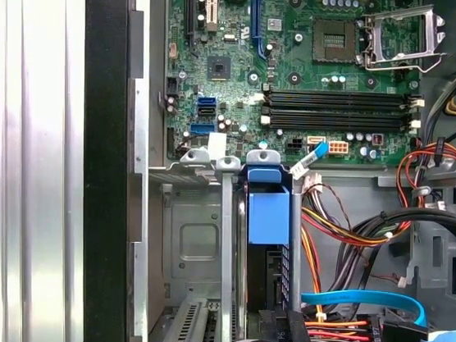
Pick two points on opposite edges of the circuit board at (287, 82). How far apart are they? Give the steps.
Actual size ~ 24.2 cm
Edges: (167, 82), (418, 82)
Apparent size = 418 - 167 = 251 px
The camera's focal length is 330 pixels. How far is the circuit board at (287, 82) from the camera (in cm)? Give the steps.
Depth = focal length * actual size / apparent size = 330 * 24.2 / 251 = 31.8 cm
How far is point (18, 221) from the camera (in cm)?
30.9
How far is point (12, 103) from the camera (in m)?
0.307
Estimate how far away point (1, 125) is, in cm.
30.6
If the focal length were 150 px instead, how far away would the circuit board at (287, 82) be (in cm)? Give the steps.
Depth = focal length * actual size / apparent size = 150 * 24.2 / 251 = 14.5 cm
